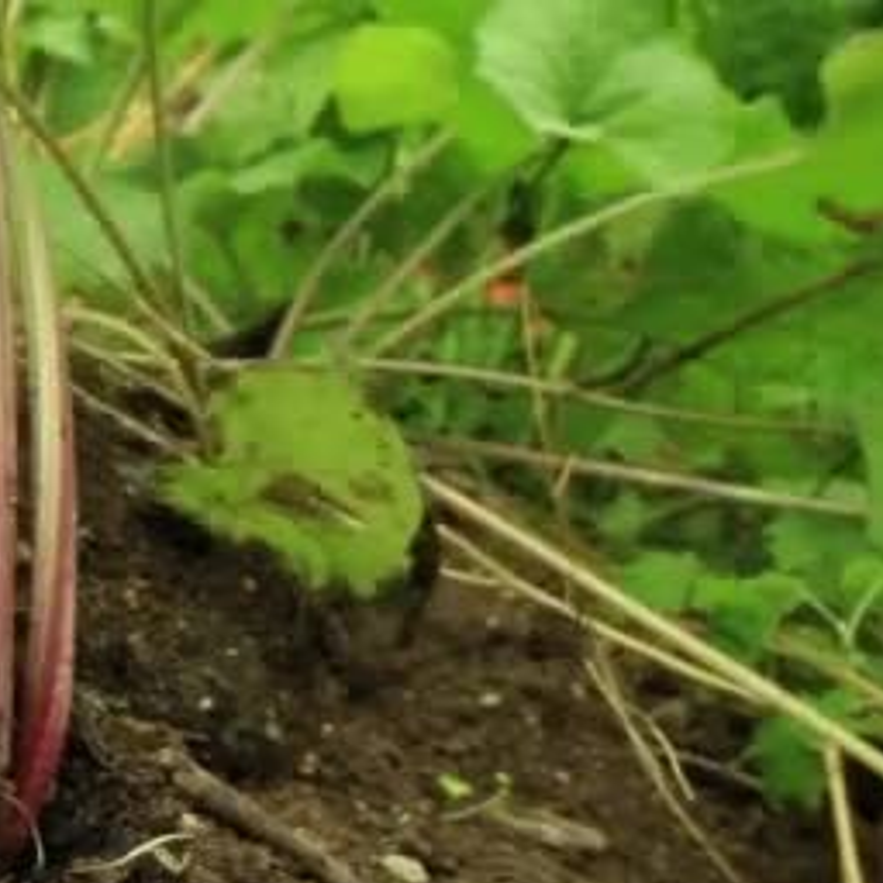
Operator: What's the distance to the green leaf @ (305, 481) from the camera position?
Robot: about 764 mm
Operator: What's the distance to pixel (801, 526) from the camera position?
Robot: about 868 mm
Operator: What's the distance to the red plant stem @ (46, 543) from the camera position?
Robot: about 678 mm
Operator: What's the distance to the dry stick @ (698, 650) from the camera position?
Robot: about 791 mm
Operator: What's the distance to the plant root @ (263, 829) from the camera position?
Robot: about 691 mm
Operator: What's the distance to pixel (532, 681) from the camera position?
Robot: about 842 mm
